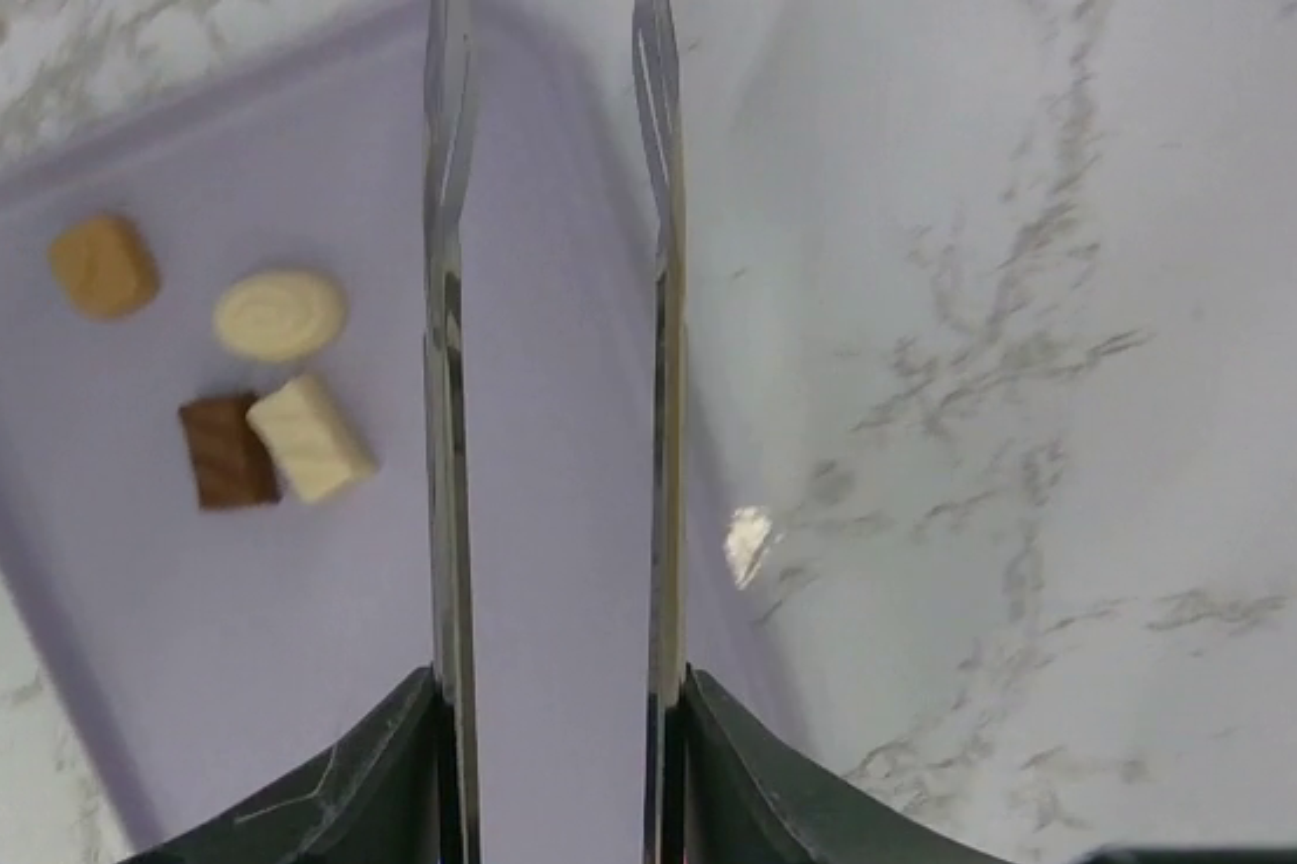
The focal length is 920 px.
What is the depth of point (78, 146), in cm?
26.9
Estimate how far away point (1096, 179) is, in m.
0.252
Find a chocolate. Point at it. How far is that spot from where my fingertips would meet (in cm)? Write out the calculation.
Where the fingertips would meet: pixel (559, 691), depth ≈ 14.9 cm
Chocolate: pixel (230, 462), depth ≈ 27.2 cm
Ahead = object depth - fingertip depth = 27.2 - 14.9 = 12.3 cm
Right of the fingertips ≈ -10.0 cm
Down from the fingertips ≈ -5.1 cm
Straight-line distance = √(ahead² + right² + down²) = √(12.3² + (-10.0)² + (-5.1)²) = 16.7 cm
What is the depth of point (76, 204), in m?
0.274
